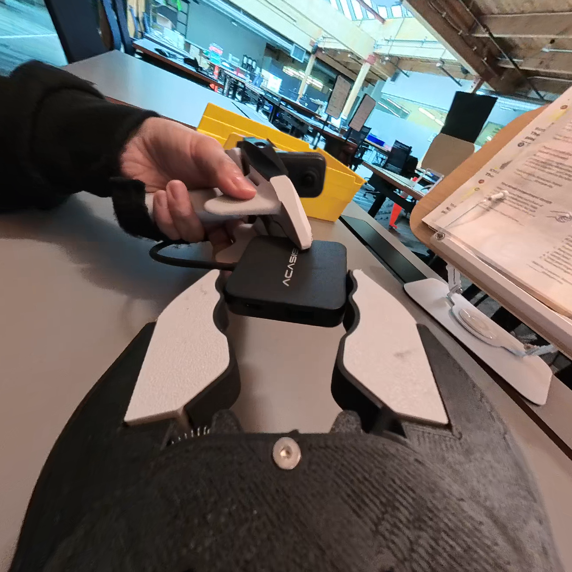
What's the distance from my viewpoint to the point at column 524, row 198? Use millimeters.
Along the camera's viewing axis, the point at column 524, row 198 is 297 millimetres out.

If I'm looking through this camera, how far away is the point at column 97, row 124? Use millimeters.
Measured from the camera, the point at column 97, row 124 is 179 millimetres away.

What's the depth to the point at column 449, row 392? Use millimeters.
From where the picture was taken, the point at column 449, row 392 is about 66 millimetres away.

